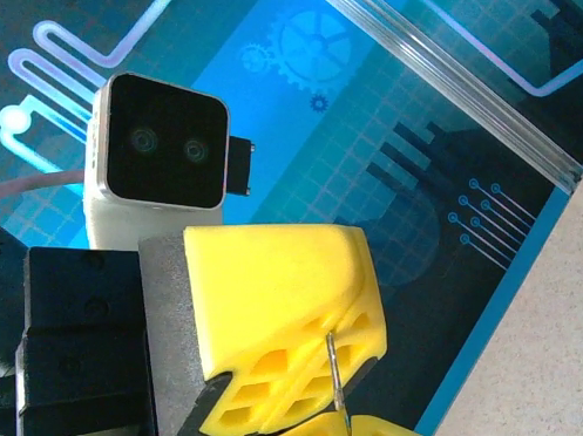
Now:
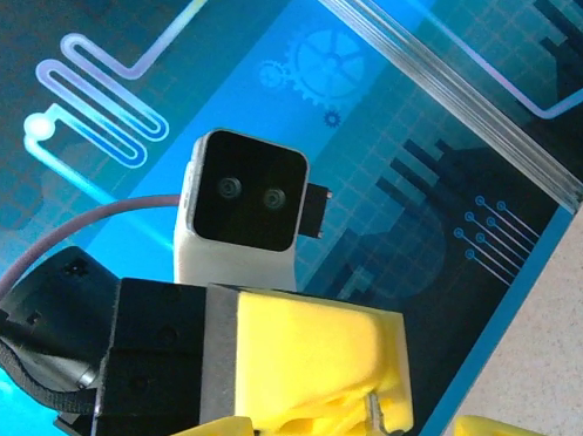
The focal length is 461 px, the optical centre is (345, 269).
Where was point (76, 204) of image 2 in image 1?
[57, 199]
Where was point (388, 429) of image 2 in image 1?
moved
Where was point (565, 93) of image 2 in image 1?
[559, 68]
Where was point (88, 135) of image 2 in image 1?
[66, 127]
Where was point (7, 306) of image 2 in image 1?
moved
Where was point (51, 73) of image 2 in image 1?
[24, 63]
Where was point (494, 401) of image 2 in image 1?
[492, 388]
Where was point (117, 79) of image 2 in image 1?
[94, 67]
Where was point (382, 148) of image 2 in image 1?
[372, 132]
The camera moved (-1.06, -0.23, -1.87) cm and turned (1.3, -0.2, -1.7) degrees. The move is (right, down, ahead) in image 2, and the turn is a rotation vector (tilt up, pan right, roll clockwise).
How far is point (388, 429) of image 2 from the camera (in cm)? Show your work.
Match in image 1: it moved, so can't triangulate
Estimated depth: about 12.2 cm
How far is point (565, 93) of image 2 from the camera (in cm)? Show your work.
Match in image 1: (559, 68)
Lens distortion: small
Without the rotation = (559, 68) rotated by (-1.3, 0.2, 1.7) degrees = (565, 86)
Disparity in y = 86 - 93 = -7 px, too small to triangulate
Estimated depth: about 69.3 cm
